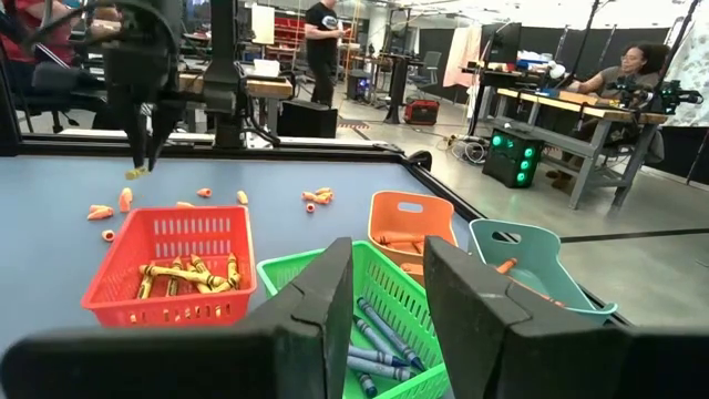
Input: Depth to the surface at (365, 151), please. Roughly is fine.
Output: 820 mm, roughly.
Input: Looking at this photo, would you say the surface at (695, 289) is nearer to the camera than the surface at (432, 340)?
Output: No.
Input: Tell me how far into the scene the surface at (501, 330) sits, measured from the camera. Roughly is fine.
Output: That's 61 mm.
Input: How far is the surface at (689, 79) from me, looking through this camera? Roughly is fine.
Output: Close to 3613 mm.
